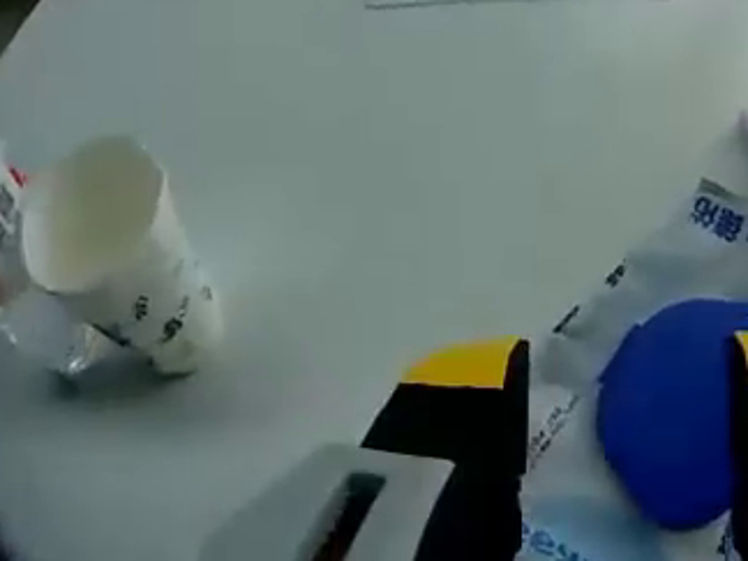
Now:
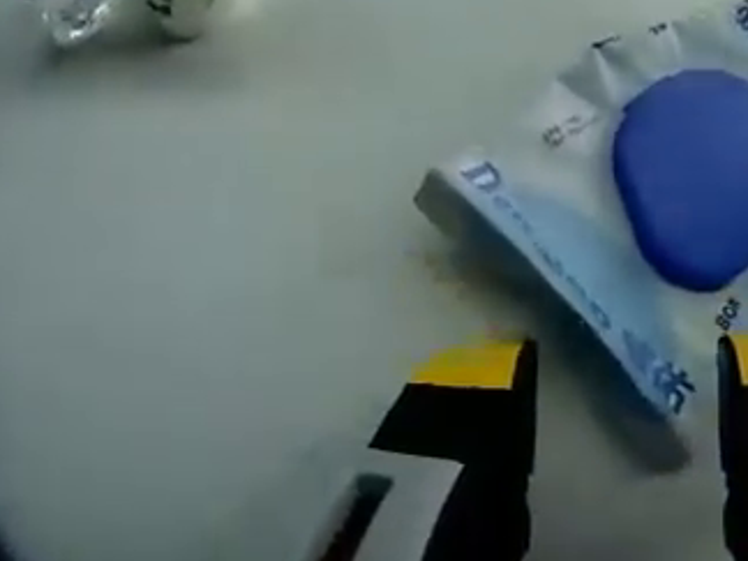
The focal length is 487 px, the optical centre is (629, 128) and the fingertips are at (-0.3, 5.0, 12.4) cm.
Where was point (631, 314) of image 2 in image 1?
out of view
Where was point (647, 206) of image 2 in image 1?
[638, 469]
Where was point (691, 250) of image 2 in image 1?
[685, 495]
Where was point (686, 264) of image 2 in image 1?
[683, 510]
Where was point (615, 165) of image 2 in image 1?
[601, 440]
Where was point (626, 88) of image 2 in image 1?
[598, 357]
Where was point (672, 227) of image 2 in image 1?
[665, 481]
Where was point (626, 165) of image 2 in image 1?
[612, 436]
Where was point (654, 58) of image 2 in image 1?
[619, 313]
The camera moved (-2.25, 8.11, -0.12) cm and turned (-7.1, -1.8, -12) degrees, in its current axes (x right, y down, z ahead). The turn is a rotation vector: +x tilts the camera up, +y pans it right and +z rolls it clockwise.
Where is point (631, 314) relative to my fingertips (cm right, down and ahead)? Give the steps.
Same point in image 1: out of view, so can't triangulate
Depth ≈ 13.1 cm
Right of the camera ≈ 0.1 cm
Down from the camera ≈ 5.3 cm
Offset = (right, down, depth) - fingertips = (0.1, 5.3, 13.1) - (-0.3, 5.0, 12.4) = (0.4, 0.3, 0.7) cm
Between the fingers? maybe
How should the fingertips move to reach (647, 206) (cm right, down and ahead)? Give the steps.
Same point in image 1: (638, 469)
Lens distortion: too large to triangulate
Depth ≈ 15.7 cm
Right of the camera = (x - centre x) · depth / focal length = (647 - 629) · 15.7 / 487 = 0.6 cm
Down from the camera = (y - centre y) · depth / focal length = (206 - 128) · 15.7 / 487 = 2.5 cm
Offset = (right, down, depth) - fingertips = (0.6, 2.5, 15.7) - (-0.3, 5.0, 12.4) = (0.9, -2.5, 3.3) cm
Between the fingers? no
